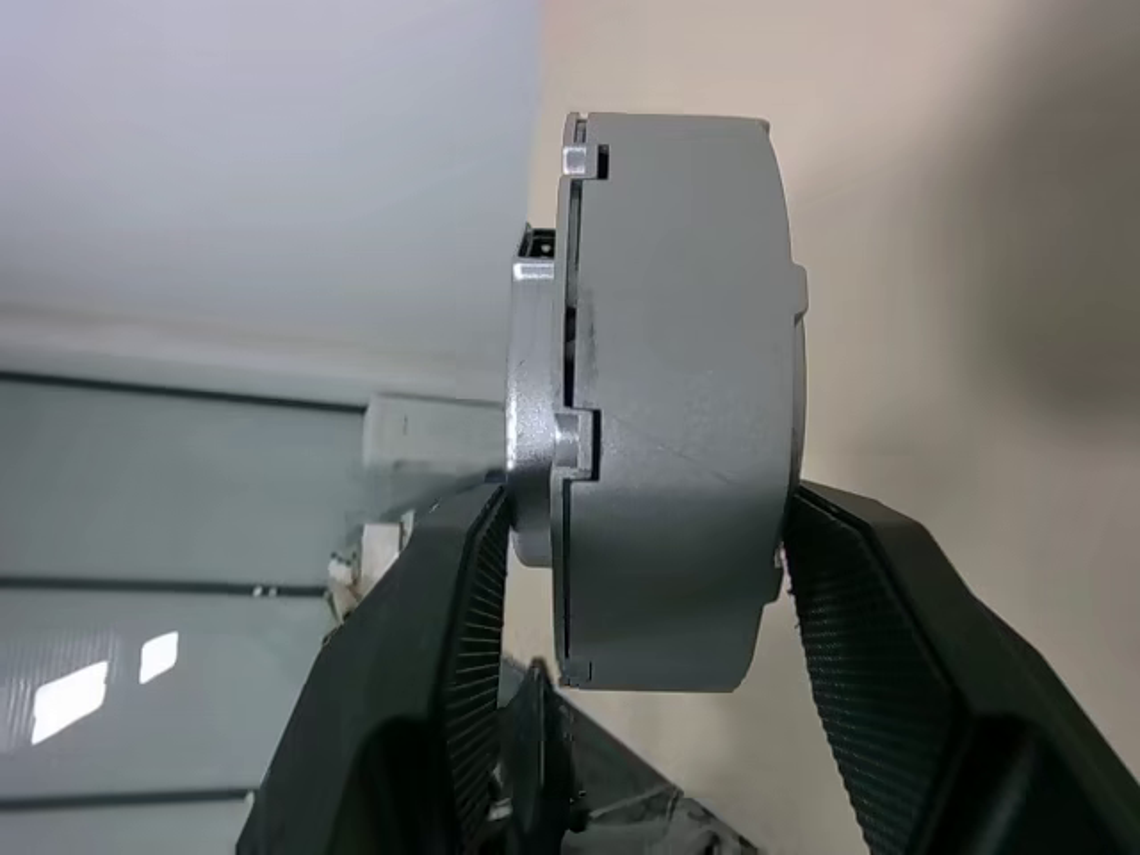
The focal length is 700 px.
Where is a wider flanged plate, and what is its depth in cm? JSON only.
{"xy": [654, 387], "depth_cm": 8.6}
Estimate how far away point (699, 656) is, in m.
0.098
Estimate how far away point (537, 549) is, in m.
0.097
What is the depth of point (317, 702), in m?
0.062
